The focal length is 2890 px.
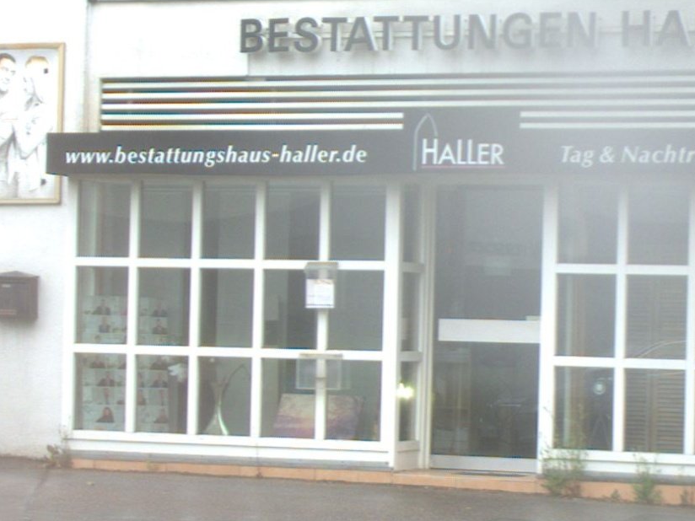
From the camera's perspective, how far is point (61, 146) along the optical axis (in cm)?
2283

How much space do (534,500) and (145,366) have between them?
3.66 metres

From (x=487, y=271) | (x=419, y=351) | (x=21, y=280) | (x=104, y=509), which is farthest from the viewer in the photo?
(x=487, y=271)

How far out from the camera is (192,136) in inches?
873

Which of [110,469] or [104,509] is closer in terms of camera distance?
[104,509]

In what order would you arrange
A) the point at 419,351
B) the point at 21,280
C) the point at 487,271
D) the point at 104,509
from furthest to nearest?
the point at 487,271
the point at 21,280
the point at 419,351
the point at 104,509

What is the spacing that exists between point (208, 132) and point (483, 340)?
276cm

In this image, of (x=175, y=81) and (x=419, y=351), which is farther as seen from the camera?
(x=175, y=81)

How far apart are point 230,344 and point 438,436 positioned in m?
2.87

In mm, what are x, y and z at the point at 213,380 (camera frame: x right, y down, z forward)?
(-1010, 903, 21822)

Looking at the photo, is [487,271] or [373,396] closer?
[373,396]

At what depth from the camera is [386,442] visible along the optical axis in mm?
21354

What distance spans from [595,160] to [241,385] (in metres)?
3.58

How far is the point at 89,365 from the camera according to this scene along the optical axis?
2230 centimetres

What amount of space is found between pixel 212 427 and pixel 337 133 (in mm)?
2421

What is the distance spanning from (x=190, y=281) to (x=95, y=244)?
3.05ft

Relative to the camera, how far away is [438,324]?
21.9 meters

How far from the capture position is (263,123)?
22.4 metres

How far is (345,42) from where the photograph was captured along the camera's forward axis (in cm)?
2180

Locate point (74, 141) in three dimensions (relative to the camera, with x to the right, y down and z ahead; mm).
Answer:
(-2154, -937, 22802)

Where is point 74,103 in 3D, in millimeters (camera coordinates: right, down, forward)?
(-2150, -1232, 22792)

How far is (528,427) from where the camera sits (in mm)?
24499

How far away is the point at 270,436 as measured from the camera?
21.7m
